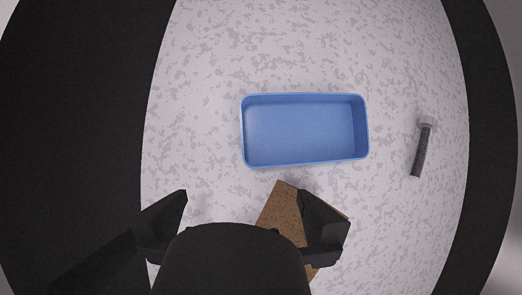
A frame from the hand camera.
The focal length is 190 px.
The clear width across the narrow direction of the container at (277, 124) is 0.06 metres.
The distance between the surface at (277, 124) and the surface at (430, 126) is 0.20 metres.
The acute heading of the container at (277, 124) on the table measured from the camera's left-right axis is 4°.
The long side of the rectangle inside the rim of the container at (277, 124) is 0.12 metres.
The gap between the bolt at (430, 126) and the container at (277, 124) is 0.08 metres.
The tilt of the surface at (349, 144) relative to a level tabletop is 0°.
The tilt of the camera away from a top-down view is 4°.
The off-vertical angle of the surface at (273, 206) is 37°.
